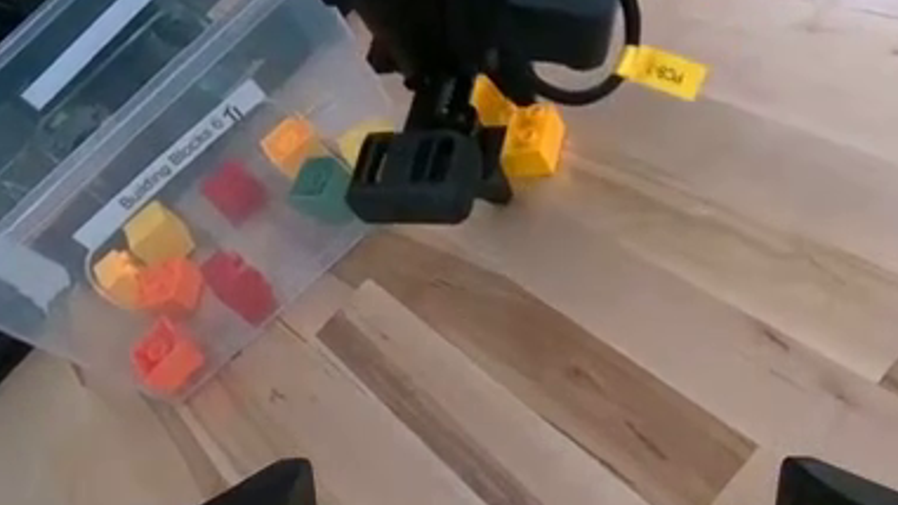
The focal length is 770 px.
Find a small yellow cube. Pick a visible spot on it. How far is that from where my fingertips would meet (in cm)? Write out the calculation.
Where the fingertips would meet: pixel (557, 487), depth: about 10.9 cm
Small yellow cube: pixel (156, 237), depth: about 36.6 cm
Ahead = object depth - fingertip depth = 36.6 - 10.9 = 25.7 cm
Right of the fingertips: about -16.7 cm
Down from the fingertips: about -7.6 cm
Straight-line distance = sqrt(ahead^2 + right^2 + down^2) = sqrt(25.7^2 + (-16.7)^2 + (-7.6)^2) = 31.6 cm
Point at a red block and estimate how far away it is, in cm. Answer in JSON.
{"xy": [241, 286], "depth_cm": 41.8}
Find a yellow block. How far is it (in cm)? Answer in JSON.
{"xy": [116, 270], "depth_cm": 36.6}
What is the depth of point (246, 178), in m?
0.373
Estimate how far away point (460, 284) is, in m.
0.399
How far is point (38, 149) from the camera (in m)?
0.463
